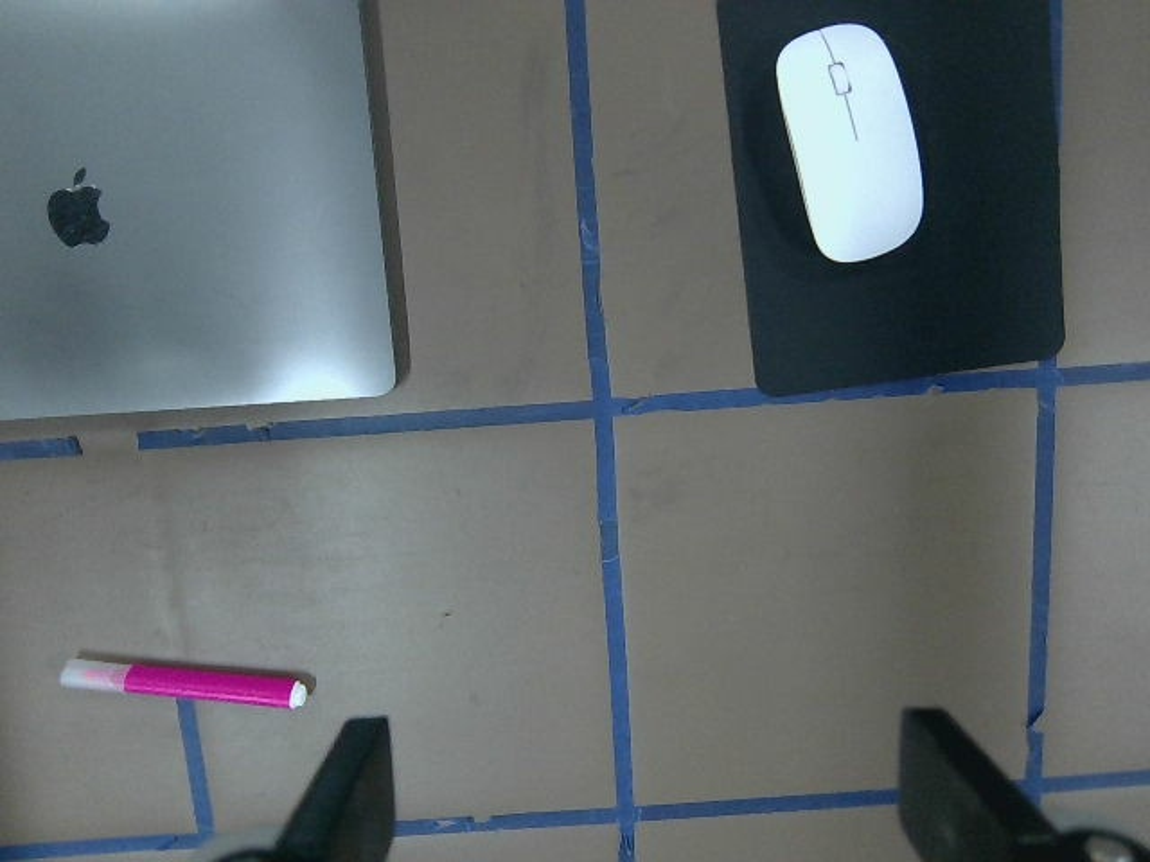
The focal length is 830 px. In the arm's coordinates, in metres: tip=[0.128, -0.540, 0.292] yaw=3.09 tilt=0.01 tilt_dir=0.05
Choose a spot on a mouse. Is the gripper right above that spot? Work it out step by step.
Mouse: at (849, 121)
Spot straight below the gripper: (607, 487)
Gap right in the image ≈ 0.117 m
Gap up in the image ≈ 0.181 m
Image right, in the arm's axes = (cos(yaw), sin(yaw)) = (cos(3.09), sin(3.09)) = (-0.999, 0.052)
Image up, in the arm's axes = (-sin(yaw), cos(yaw)) = (-0.052, -0.999)
Move = gap right × image right + gap up × image up = 0.117 × (-0.999, 0.052) + 0.181 × (-0.052, -0.999) = (-0.126, -0.175) m
Goal = tip + move = (0.128, -0.540) + (-0.126, -0.175) = (0.002, -0.715) m
Length of the move = √((-0.126)² + (-0.175)²) = 0.216 m
Lined up (within 0.02 m)? 0.216 ≥ 0.02, so no
